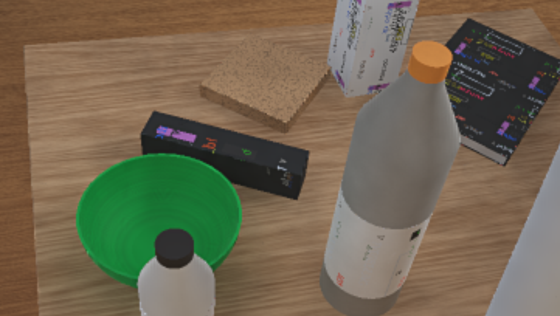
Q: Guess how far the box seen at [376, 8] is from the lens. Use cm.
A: About 85.2 cm.
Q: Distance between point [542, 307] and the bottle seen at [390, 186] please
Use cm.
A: Straight line: 22.2 cm.
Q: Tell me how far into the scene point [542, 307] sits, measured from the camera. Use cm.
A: I'd estimate 35.6 cm.
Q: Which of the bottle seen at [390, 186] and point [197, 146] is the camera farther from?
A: Farther: point [197, 146]
